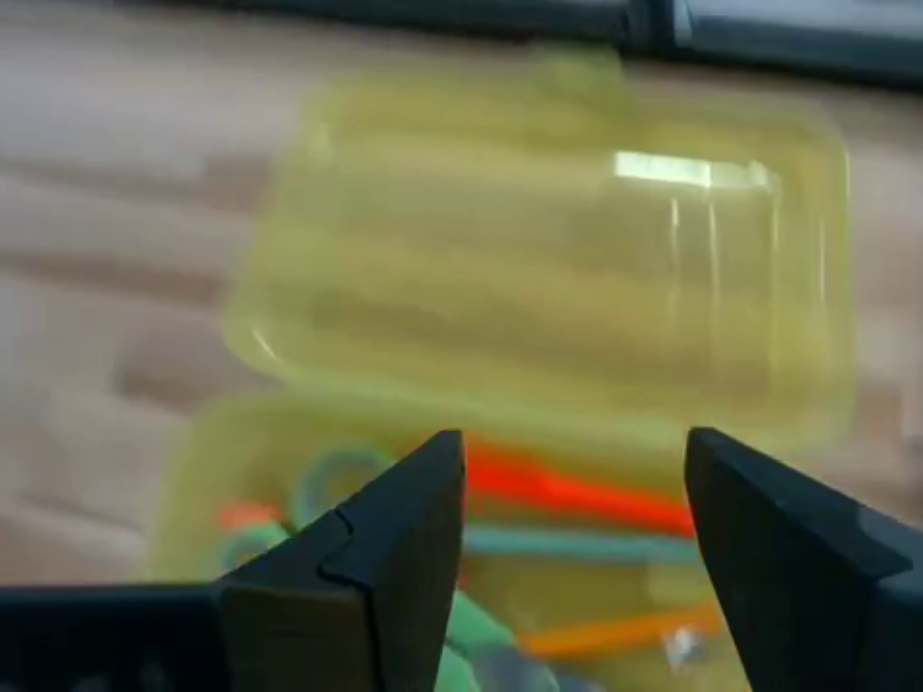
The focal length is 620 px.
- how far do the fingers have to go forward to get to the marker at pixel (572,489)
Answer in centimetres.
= 10.2
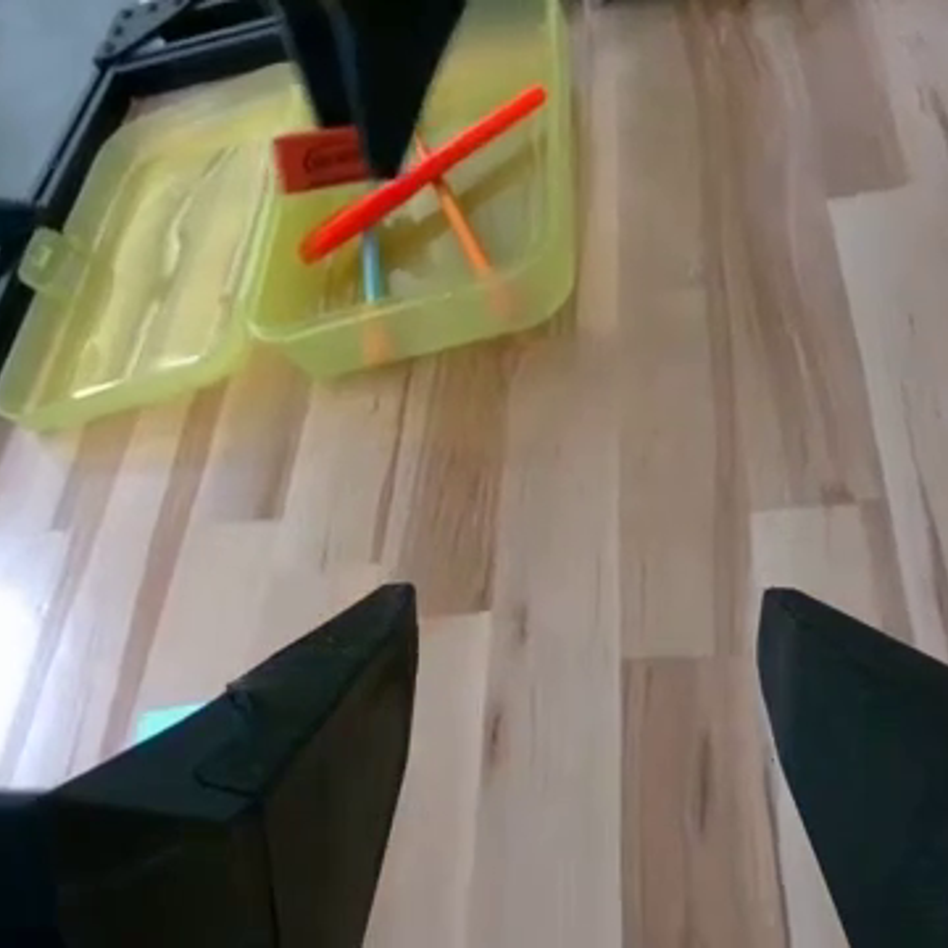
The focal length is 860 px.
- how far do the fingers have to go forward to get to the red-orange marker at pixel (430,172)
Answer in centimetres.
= 31.7
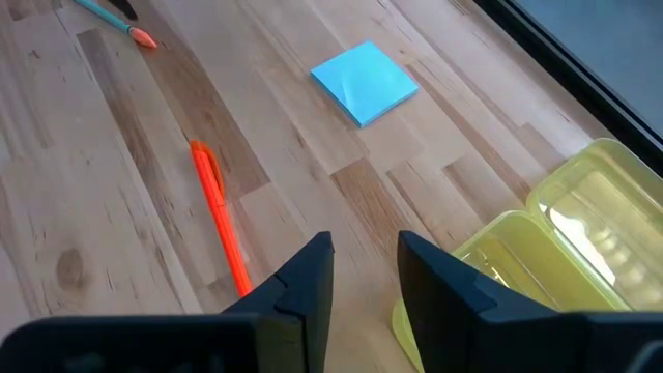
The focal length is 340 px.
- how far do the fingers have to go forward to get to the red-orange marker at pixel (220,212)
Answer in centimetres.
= 13.7
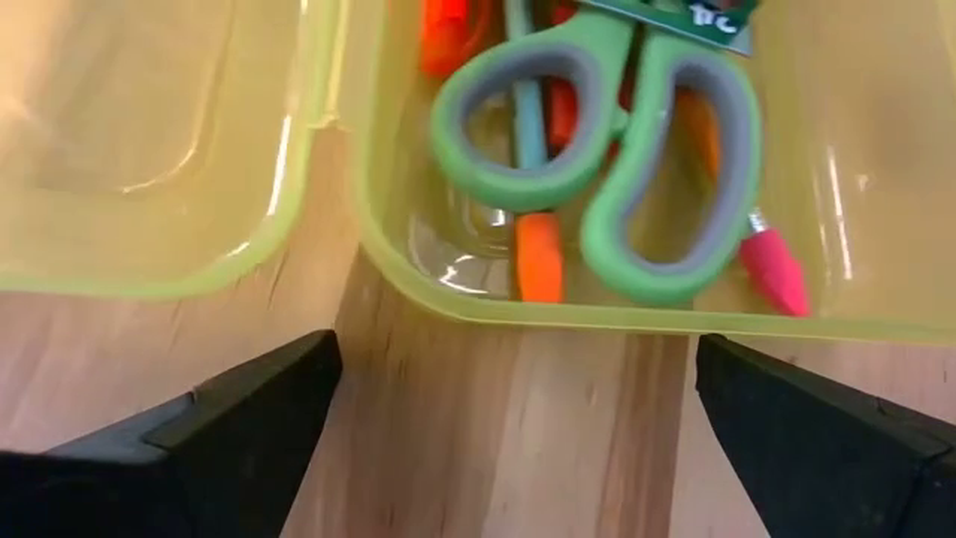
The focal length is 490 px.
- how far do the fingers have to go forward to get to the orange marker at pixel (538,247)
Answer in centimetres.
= 0.8
